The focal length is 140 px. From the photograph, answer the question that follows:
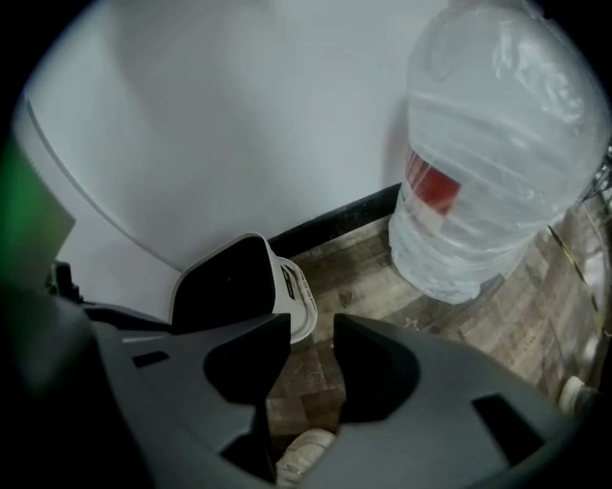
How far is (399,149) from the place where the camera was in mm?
252

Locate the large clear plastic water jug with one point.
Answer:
[488, 163]

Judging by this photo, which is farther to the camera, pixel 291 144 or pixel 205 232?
pixel 205 232

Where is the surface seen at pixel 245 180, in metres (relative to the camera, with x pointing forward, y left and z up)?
(0.235, 0.115, 0.116)

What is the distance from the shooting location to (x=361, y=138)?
0.225 metres

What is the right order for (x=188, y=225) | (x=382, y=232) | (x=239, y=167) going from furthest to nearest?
(x=382, y=232), (x=188, y=225), (x=239, y=167)

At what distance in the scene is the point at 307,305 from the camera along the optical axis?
0.869 ft

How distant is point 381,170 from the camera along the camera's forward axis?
285mm

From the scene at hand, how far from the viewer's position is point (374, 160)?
0.871 feet

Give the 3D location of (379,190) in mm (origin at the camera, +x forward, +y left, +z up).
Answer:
(327, -175, 134)

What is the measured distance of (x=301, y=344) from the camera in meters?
0.293

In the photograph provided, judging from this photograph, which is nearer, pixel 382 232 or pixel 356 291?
pixel 356 291

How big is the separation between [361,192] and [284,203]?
0.184m

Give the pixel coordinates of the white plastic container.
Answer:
(295, 302)

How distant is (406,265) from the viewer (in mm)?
258

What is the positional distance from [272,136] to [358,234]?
316mm

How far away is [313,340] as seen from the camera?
29.1cm

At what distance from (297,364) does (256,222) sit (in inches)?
13.31

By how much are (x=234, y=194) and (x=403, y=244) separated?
34.1cm
